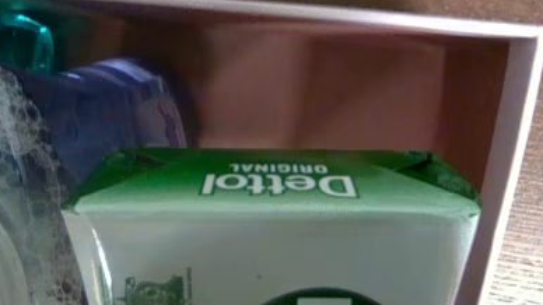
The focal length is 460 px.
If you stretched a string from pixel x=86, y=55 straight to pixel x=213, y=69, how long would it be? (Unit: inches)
2.1 inches

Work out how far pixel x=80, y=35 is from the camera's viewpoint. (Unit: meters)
0.184 meters

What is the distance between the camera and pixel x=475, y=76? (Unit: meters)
0.165 meters

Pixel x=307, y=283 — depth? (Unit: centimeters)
5.9 centimeters

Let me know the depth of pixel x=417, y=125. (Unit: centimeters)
17.0 centimeters

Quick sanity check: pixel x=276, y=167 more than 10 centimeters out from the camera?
No

